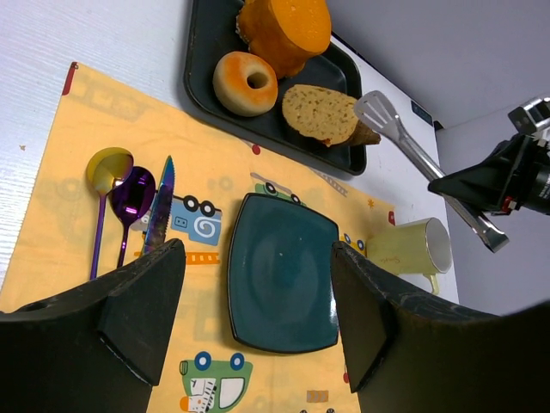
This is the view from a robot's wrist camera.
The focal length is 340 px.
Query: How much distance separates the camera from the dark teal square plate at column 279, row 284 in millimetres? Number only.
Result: 416
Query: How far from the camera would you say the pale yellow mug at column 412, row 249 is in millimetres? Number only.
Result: 490
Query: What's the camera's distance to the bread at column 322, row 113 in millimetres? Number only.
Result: 491
